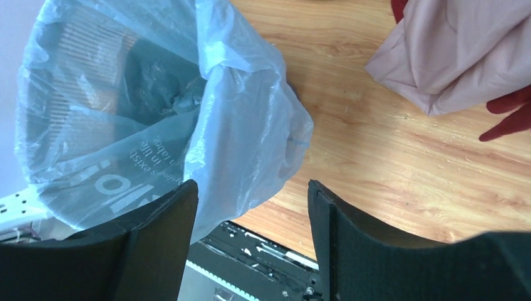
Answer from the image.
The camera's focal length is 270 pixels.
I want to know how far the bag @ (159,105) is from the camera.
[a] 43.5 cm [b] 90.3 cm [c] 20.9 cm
[a] 43.5 cm
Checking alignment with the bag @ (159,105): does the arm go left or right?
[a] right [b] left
[b] left
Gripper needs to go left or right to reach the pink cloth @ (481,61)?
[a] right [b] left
[a] right
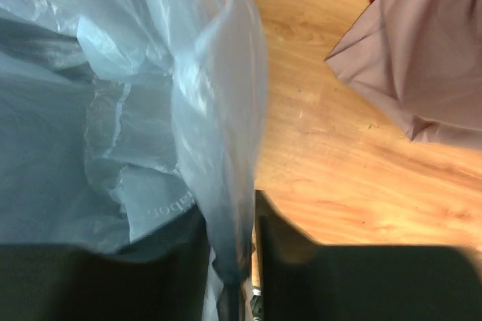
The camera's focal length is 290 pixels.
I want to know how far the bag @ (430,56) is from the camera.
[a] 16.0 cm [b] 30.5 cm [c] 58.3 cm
[b] 30.5 cm
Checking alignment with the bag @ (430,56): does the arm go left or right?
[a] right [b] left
[a] right
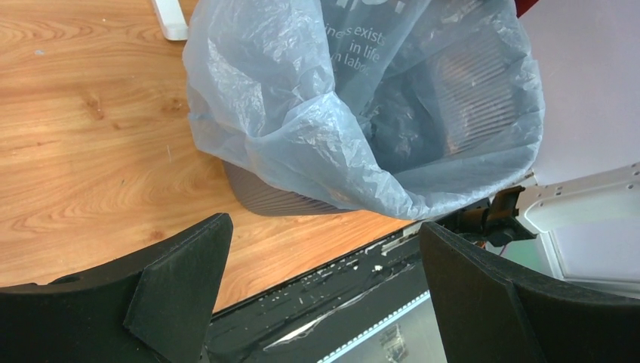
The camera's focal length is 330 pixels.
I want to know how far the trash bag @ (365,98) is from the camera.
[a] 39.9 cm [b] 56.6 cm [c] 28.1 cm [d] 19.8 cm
[a] 39.9 cm
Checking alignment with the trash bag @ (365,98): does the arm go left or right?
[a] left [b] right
[b] right
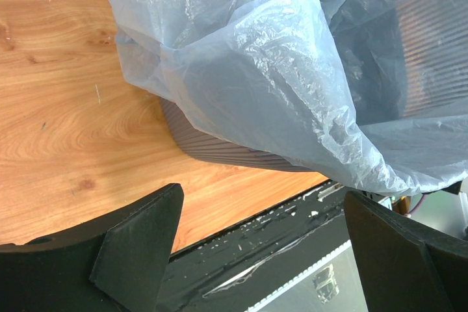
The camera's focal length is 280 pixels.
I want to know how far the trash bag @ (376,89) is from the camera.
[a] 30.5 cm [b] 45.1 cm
[a] 30.5 cm
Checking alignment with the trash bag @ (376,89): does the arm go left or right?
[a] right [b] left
[a] right
